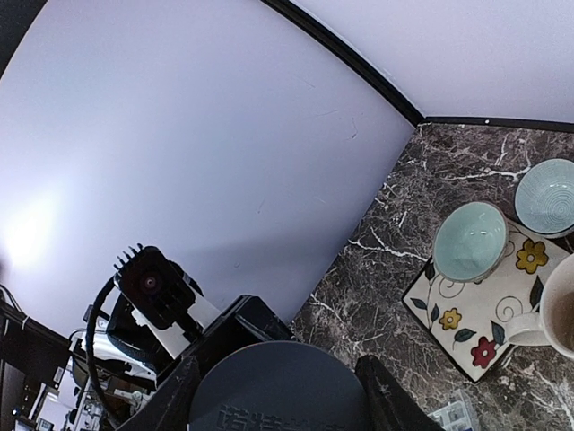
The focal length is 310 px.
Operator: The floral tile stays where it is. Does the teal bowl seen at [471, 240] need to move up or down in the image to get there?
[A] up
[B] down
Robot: B
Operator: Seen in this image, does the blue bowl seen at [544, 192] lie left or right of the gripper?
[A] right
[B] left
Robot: A
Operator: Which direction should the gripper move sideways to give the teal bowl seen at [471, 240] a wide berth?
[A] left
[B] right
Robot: A
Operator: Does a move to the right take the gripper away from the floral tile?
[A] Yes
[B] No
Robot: B
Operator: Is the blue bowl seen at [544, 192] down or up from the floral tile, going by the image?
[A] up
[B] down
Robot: A
